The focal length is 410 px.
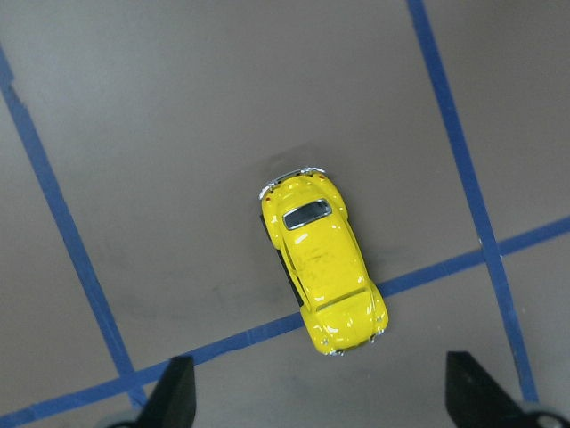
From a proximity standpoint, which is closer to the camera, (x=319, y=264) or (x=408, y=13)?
(x=319, y=264)

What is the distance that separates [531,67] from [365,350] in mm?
206

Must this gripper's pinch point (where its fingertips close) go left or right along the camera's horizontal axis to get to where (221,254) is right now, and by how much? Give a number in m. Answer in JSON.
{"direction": "left", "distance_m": 0.053}

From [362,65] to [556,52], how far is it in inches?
4.81

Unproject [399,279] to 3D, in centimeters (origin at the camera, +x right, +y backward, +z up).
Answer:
(6.9, -26.2, -4.3)

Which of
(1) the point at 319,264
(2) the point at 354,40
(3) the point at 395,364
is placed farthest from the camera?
(3) the point at 395,364

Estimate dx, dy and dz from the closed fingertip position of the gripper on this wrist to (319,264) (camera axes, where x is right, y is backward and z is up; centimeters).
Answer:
(0.5, -6.3, 3.1)

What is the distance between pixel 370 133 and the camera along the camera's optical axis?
0.824ft

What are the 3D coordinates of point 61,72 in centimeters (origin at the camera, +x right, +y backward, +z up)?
(-13.2, -23.5, 7.9)

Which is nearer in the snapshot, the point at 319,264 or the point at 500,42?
the point at 319,264

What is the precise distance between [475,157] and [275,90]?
5.13 inches

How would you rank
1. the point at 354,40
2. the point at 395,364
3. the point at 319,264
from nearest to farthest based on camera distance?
the point at 319,264
the point at 354,40
the point at 395,364

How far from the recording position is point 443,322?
266 millimetres

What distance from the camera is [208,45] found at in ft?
0.785

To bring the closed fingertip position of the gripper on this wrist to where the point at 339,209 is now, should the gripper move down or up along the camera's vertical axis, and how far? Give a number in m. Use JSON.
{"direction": "up", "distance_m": 0.061}

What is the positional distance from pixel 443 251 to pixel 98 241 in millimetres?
212

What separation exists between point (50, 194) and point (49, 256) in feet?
0.121

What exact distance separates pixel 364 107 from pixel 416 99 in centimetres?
3.2

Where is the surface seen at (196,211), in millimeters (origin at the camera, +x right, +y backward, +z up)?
(-57, -249, 0)

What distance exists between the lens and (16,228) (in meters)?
0.242

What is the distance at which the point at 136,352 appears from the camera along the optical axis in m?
0.254

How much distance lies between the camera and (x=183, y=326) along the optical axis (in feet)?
0.835

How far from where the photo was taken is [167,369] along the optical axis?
0.438ft

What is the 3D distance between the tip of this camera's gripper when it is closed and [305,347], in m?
0.106

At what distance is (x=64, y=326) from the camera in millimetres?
249

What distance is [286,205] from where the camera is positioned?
23.0 cm
